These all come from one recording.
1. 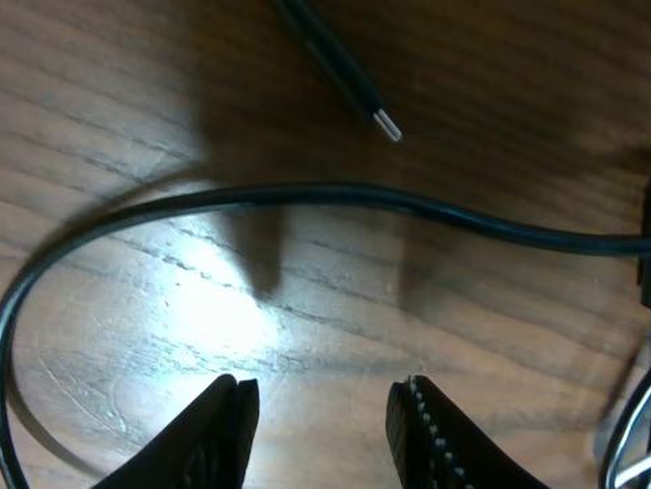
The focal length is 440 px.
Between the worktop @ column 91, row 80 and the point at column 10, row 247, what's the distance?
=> ~4.6 cm
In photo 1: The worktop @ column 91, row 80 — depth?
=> ~8.9 cm
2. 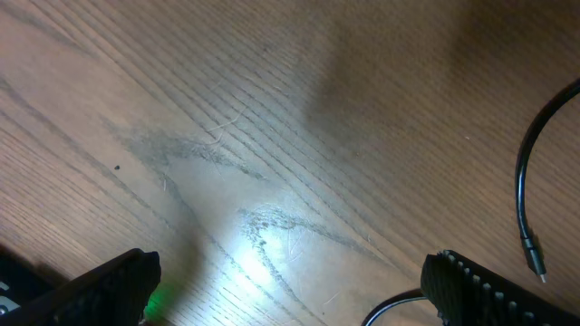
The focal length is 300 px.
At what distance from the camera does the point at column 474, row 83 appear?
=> ~16.9 cm
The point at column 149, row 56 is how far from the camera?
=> ~19.2 cm
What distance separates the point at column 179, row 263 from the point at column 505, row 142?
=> ~24.4 cm
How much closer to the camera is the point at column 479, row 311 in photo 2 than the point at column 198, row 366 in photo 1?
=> 4.6 cm
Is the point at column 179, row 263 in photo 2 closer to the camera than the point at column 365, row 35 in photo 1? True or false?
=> false
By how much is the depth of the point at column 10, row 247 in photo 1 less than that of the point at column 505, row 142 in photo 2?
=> 7.2 cm
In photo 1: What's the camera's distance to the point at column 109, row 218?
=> ~10.1 cm
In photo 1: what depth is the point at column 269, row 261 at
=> ~10.8 cm
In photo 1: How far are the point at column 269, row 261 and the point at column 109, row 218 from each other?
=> ~3.8 cm
